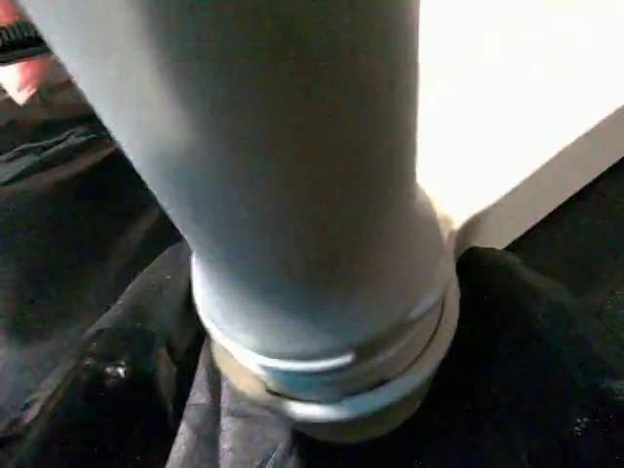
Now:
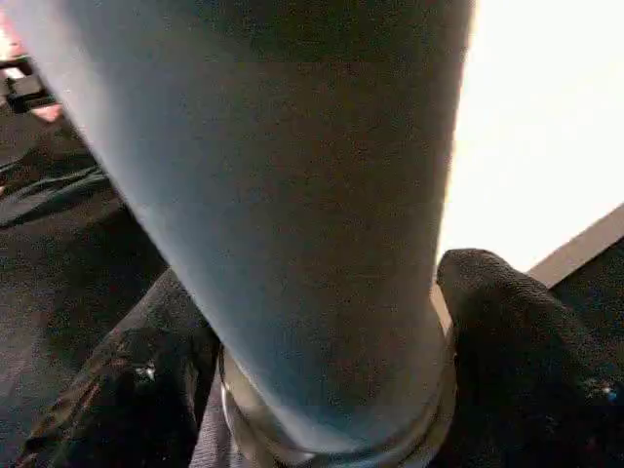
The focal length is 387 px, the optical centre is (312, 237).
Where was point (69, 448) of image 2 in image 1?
on the gripper
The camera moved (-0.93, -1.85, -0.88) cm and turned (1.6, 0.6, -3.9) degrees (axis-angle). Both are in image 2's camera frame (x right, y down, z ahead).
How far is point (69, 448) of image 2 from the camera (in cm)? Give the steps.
Match in image 1: it moves with the camera, so can't triangulate
Depth ≈ 5.3 cm
